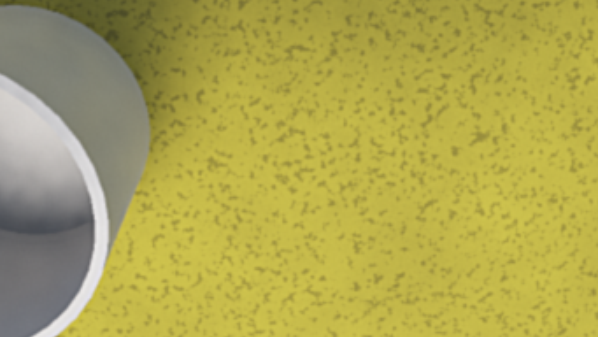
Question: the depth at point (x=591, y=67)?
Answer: approx. 26.5 cm

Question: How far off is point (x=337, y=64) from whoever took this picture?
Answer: approx. 25.9 cm

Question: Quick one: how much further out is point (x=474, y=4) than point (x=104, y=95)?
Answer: approx. 4.0 cm

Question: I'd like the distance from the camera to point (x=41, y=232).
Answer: approx. 26.8 cm

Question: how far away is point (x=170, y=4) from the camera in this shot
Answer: approx. 25.0 cm

